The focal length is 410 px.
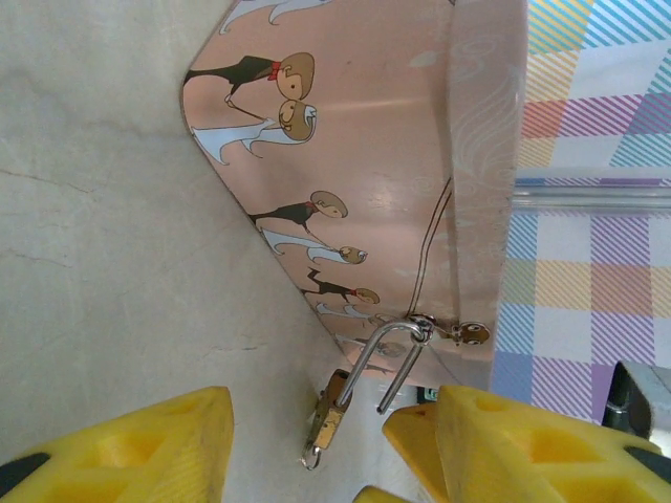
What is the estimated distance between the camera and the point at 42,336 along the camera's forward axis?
0.263ft

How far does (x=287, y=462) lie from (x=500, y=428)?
145 millimetres

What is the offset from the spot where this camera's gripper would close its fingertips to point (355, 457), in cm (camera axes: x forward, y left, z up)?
(20.3, -1.8, -11.3)

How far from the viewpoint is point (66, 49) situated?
0.266 feet

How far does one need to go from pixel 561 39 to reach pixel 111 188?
1.761 feet

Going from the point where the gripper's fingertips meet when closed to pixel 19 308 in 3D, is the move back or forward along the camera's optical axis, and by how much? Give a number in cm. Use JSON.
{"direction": "back", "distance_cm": 1.7}

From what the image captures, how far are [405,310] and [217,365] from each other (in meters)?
0.071

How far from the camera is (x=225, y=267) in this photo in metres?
0.136

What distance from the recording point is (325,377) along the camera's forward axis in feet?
0.746

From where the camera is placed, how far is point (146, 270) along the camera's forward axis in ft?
0.340

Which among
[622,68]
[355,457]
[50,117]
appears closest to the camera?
[50,117]

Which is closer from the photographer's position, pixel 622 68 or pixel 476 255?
pixel 476 255

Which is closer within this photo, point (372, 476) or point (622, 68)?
point (372, 476)

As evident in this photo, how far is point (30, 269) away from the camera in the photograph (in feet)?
0.253

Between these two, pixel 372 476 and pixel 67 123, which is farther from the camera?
pixel 372 476

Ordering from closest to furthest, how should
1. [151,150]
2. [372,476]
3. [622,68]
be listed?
[151,150] → [372,476] → [622,68]

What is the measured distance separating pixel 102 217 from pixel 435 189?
0.076 m

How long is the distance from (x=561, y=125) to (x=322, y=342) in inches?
22.24

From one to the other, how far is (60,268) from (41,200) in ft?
0.046

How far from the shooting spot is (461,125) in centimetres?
8.1

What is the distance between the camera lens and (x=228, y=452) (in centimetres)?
9.2

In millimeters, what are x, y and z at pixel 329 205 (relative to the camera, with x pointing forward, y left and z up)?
(118, 0, 13)

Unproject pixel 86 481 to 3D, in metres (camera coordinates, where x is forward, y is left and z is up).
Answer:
(0.057, 0.034, -0.032)

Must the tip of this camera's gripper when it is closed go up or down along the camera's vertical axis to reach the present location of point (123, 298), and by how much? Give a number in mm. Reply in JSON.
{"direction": "up", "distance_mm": 24}

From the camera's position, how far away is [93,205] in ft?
0.292

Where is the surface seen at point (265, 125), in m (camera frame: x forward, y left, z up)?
(0.102, 0.016, 0.032)

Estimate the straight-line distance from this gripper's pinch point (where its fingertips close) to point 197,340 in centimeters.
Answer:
5.2
